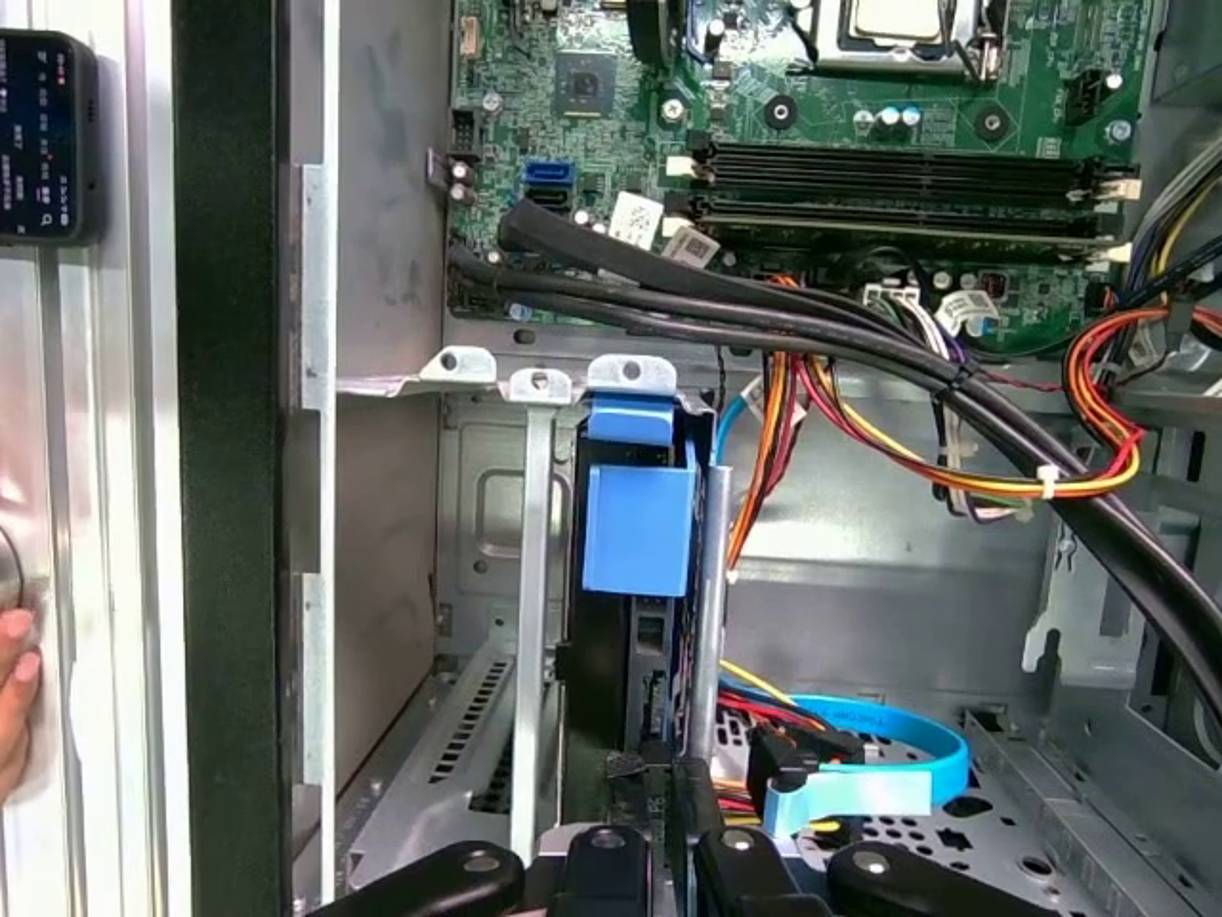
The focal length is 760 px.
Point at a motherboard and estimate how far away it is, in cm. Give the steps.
Location: (860, 144)
Edges: (451, 175), (1137, 175)
Size in the image = 1137 - 451 = 686 px
Actual size ~ 23.6 cm
Distance = focal length * actual size / size in the image = 760 * 23.6 / 686 = 26.1 cm
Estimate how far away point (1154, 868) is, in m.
0.223
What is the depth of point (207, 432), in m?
0.137
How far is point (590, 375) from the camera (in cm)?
14.7
